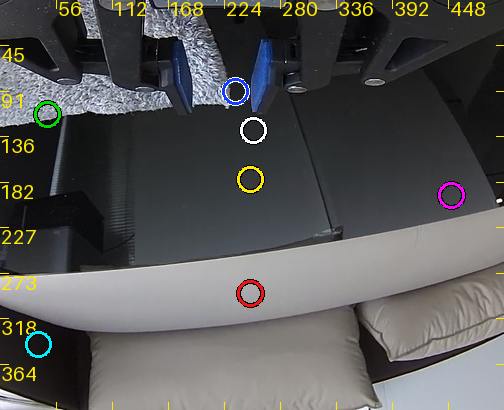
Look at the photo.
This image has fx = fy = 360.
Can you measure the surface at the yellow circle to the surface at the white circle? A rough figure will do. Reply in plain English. 6 centimeters or so.
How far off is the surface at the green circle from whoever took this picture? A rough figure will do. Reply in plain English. It's 19 centimeters away.
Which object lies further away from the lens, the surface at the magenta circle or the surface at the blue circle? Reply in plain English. My answer is the surface at the magenta circle.
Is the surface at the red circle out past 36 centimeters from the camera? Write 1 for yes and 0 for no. 1
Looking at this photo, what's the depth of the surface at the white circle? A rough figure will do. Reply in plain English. Approximately 25 centimeters.
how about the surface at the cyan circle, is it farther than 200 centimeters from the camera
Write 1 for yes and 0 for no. 0
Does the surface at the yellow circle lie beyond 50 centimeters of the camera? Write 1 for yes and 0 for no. 0
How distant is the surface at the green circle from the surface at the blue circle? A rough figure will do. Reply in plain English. Roughly 12 centimeters in a straight line.
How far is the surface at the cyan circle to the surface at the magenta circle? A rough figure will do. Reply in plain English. About 113 centimeters.
